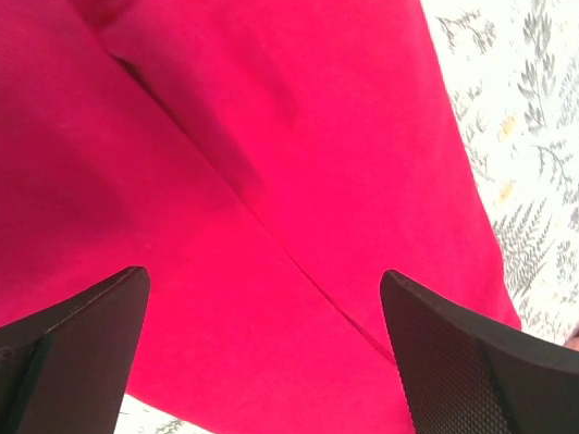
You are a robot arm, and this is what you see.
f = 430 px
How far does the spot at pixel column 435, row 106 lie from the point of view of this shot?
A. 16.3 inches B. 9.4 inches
B

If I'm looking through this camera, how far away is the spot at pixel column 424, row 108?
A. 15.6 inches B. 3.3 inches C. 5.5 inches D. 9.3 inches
D

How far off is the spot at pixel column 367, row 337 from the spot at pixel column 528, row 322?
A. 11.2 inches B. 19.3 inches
A

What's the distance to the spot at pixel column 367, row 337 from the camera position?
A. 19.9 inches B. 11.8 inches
B

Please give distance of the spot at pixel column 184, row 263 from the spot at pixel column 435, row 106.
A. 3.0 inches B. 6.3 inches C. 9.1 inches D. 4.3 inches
B

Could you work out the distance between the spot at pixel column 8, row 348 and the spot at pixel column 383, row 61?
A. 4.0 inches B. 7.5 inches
B

